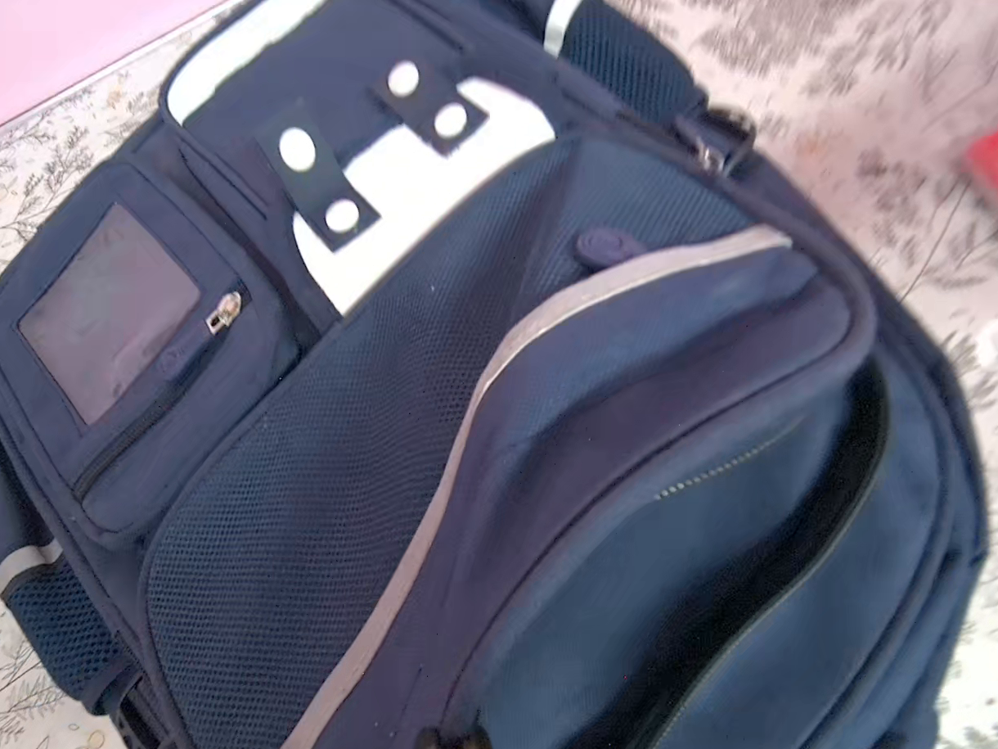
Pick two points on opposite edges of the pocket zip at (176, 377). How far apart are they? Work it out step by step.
Actual span ≈ 10.7 cm
Edges: (81, 498), (244, 293)
Span in pixels = √((244 − 81)² + (498 − 293)²) = 262 px
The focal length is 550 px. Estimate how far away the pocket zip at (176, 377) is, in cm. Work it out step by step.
Distance = focal length × actual span / span in pixels = 550 × 10.7 / 262 = 22.5 cm
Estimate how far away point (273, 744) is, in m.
0.163
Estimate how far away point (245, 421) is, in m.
0.205
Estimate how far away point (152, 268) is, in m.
0.255
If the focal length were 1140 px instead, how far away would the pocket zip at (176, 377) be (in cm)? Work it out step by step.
Distance = focal length × actual span / span in pixels = 1140 × 10.7 / 262 = 46.6 cm
